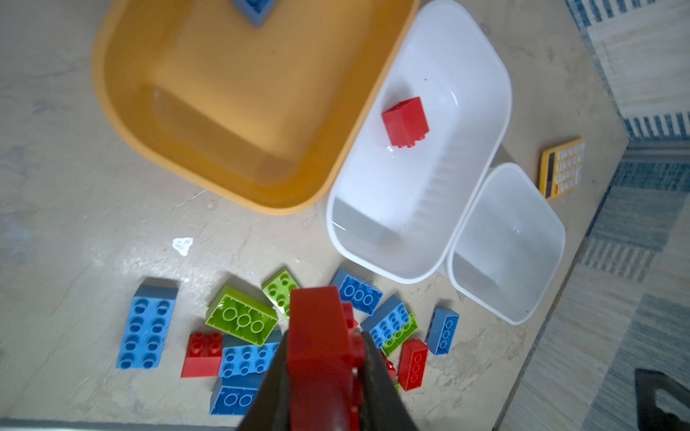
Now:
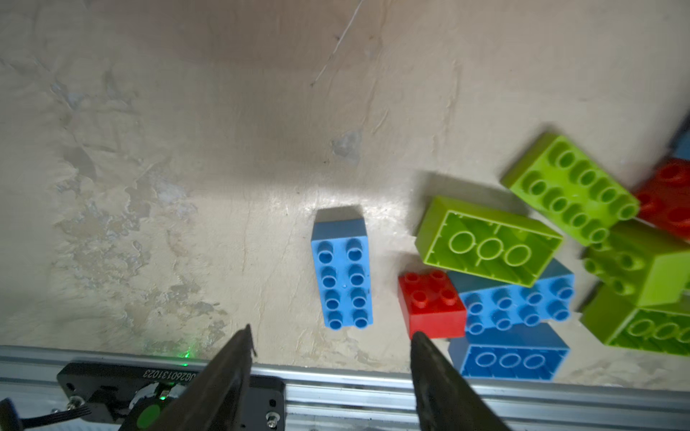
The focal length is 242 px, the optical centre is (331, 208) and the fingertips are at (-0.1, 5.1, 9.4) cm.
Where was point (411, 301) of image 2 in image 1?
[190, 349]
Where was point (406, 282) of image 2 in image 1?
[193, 337]
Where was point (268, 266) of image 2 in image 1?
[82, 312]
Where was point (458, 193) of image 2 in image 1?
[238, 286]
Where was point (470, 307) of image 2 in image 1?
[226, 357]
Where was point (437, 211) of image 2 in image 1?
[222, 294]
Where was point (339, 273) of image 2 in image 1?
[145, 323]
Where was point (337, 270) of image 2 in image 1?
[144, 320]
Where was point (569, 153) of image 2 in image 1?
[286, 279]
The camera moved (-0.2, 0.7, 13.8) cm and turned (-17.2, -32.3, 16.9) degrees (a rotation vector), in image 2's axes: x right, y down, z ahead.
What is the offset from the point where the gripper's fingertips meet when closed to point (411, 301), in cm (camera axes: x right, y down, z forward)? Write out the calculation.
In image 1: (190, 349)
Lens distortion: small, but non-square pixels can throw off triangulation
Estimated depth: about 14.4 cm
Right of the camera: about 4.8 cm
Down from the camera: about 5.2 cm
From the fingertips = (right, down, depth) - fingertips = (4.8, 5.2, 14.4) - (-0.1, 5.1, 9.4) = (4.9, 0.1, 5.0) cm
Between the fingers? no
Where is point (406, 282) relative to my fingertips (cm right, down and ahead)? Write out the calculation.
In image 1: (193, 337)
Lens distortion: small, but non-square pixels can throw off triangulation
Estimated depth: about 15.4 cm
Right of the camera: about 4.8 cm
Down from the camera: about 4.4 cm
From the fingertips = (right, down, depth) - fingertips = (4.8, 4.4, 15.4) - (-0.1, 5.1, 9.4) = (4.9, -0.7, 6.0) cm
Between the fingers? no
